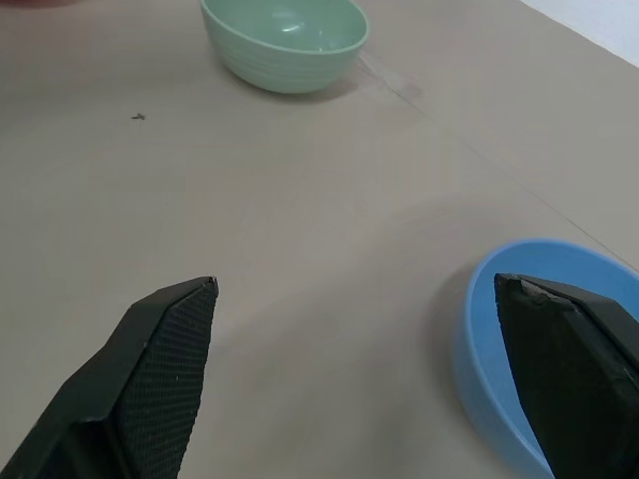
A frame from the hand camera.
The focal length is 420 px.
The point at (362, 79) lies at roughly 37.9 cm from the camera.
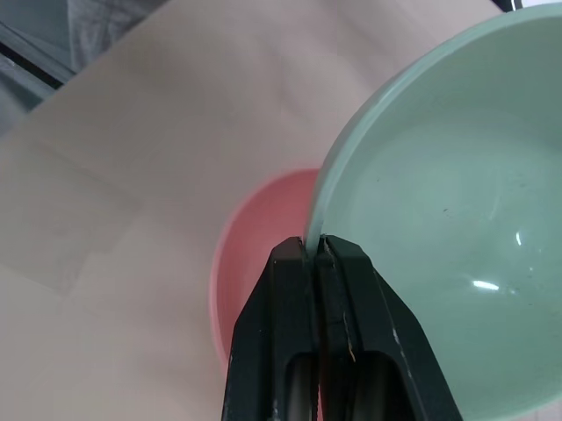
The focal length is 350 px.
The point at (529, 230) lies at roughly 13.8 cm from the camera.
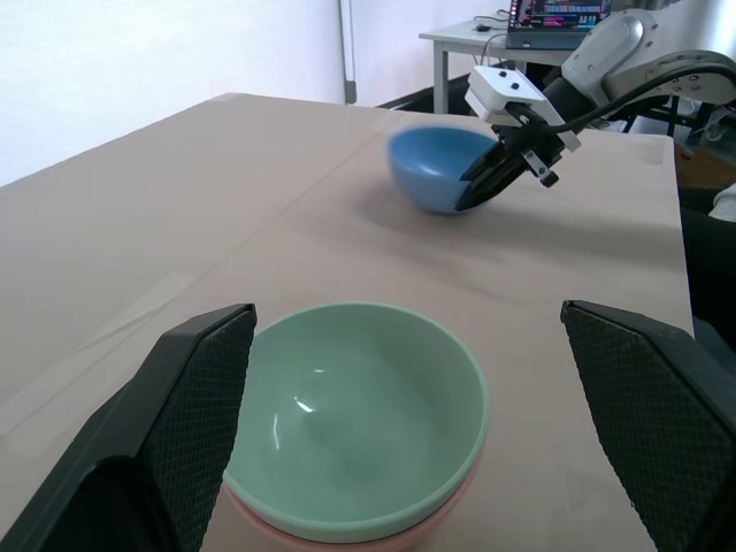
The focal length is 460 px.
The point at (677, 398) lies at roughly 6.6 cm from the camera.
